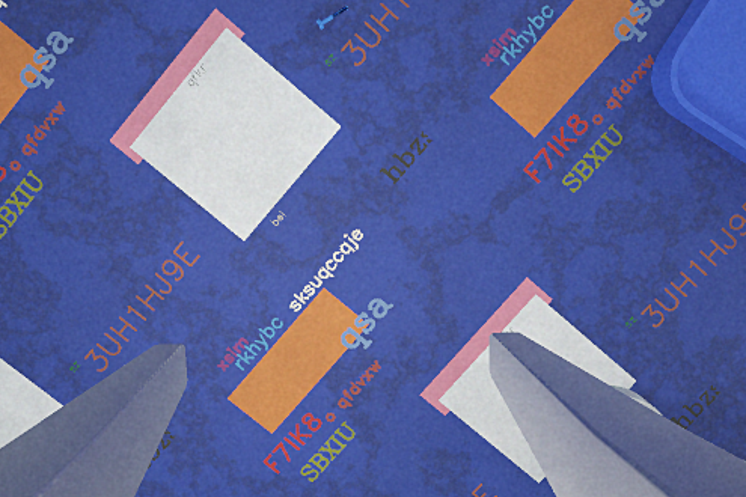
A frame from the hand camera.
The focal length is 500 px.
**Question:** can u tell if the spot at pixel (472, 247) is left or right of gripper
**Answer:** Right

**Question:** Estimate the straight-line distance from the gripper tips to the bolt. Report lengths in mm.
**Answer:** 286 mm

**Question:** Relative to my fingertips, how far to the side is the spot at pixel (734, 54) in mm?
**Answer:** 292 mm right

**Question:** How far does the TCP still need to travel forward to reach the level of the spot at pixel (734, 54) in mm?
**Answer:** 251 mm

**Question:** Estimate depth: the spot at pixel (472, 247). Report lengths in mm.
**Answer:** 381 mm

